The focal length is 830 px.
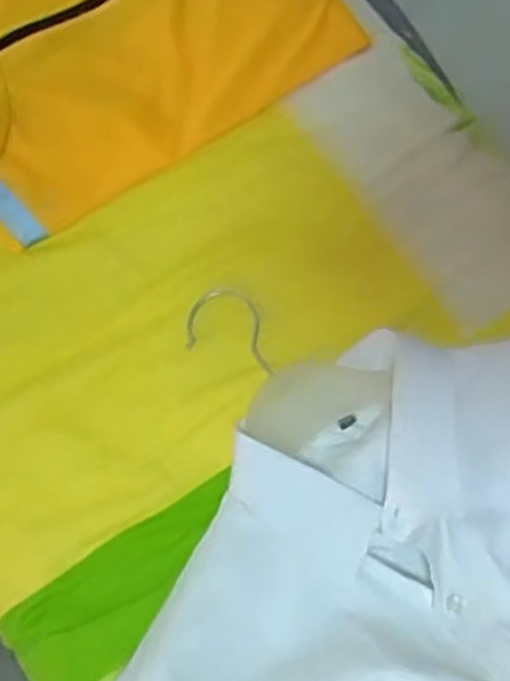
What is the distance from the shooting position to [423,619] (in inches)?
20.06

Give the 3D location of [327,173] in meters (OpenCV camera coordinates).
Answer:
(0.055, -0.126, 0.621)

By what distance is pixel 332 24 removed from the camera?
0.67 m

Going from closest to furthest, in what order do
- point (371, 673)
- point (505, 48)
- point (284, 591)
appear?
point (371, 673) < point (284, 591) < point (505, 48)

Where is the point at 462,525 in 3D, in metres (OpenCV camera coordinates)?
(0.131, 0.116, 0.523)

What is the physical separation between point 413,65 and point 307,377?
0.915 feet

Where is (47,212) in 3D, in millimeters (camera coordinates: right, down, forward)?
(-155, -96, 627)

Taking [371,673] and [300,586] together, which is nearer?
[371,673]

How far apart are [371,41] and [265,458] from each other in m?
0.35

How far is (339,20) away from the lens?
2.196 ft

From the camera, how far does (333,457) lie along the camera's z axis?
57.3 cm

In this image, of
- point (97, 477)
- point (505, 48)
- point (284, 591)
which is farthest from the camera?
point (505, 48)

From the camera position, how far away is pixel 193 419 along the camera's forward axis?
1.920ft

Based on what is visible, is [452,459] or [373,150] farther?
[373,150]

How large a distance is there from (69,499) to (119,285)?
0.16 metres

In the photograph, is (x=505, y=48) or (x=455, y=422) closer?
(x=455, y=422)

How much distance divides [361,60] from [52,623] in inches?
18.50

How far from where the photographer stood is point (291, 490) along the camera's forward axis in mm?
539

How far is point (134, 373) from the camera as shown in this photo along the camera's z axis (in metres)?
0.59

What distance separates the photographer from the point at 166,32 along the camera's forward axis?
25.70 inches

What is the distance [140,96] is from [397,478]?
0.35 m

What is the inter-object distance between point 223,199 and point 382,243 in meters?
0.12

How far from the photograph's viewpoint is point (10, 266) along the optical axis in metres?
0.62
